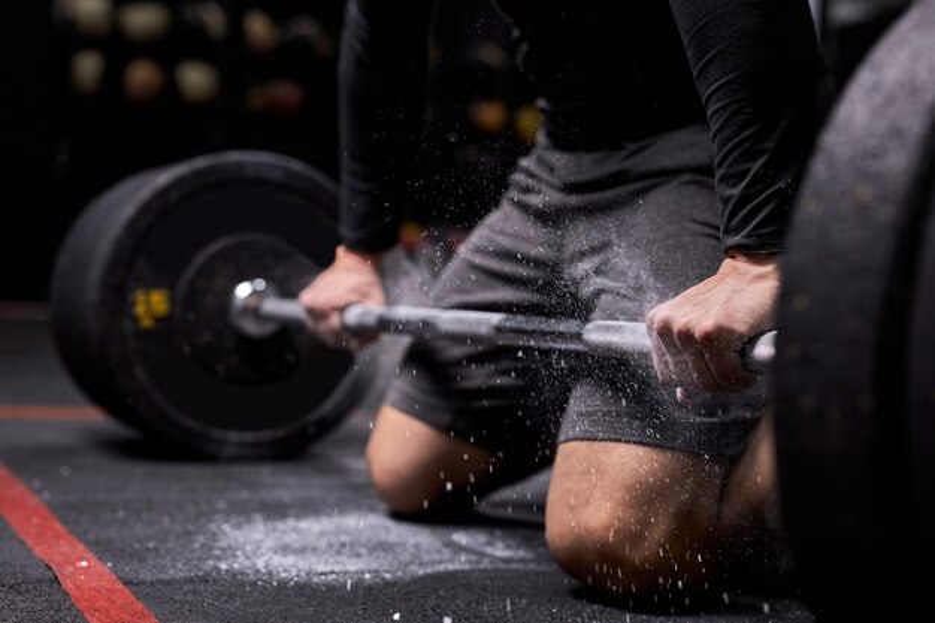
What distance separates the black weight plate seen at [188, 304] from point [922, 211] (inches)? 62.6 inches.
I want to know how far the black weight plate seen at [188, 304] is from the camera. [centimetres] 284.4 centimetres.
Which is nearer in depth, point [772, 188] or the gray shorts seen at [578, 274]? Point [772, 188].
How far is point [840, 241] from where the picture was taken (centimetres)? 148.1 centimetres.
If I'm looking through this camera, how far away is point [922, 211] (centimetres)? 145.7 centimetres.
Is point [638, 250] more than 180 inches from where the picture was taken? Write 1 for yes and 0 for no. 0
